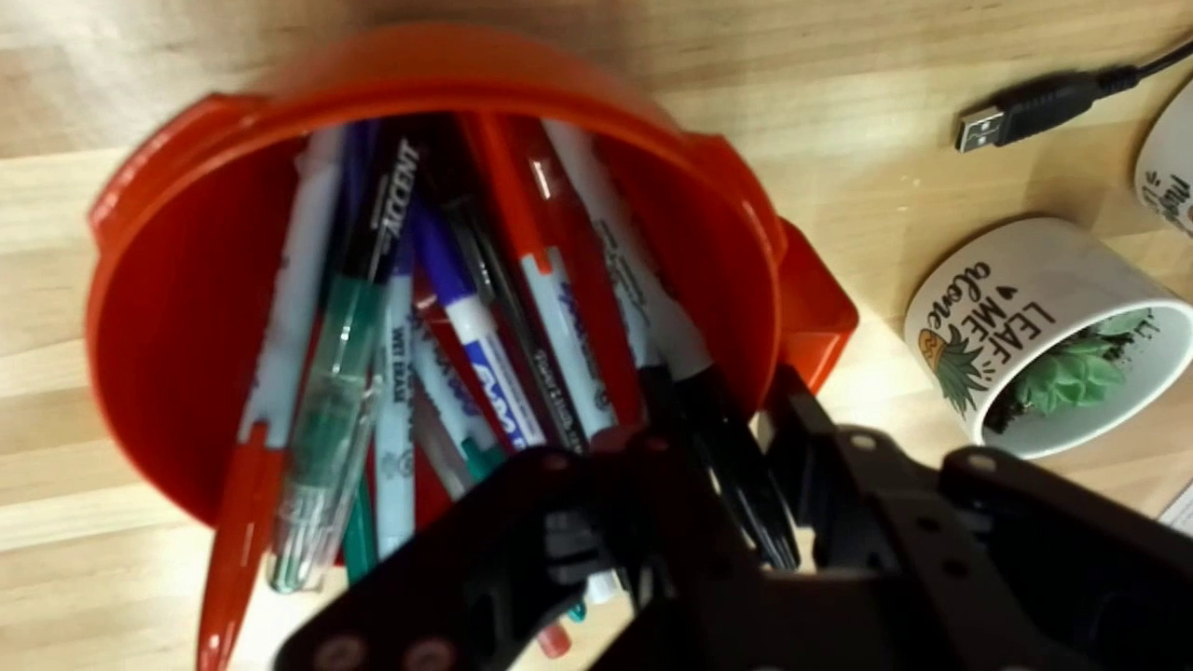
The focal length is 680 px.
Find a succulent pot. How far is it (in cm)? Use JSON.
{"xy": [1015, 299], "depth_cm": 23.1}
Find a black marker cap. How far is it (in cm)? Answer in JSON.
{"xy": [741, 472], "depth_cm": 14.6}
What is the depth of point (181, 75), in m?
0.163
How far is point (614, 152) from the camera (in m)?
0.168
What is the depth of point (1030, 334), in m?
0.222
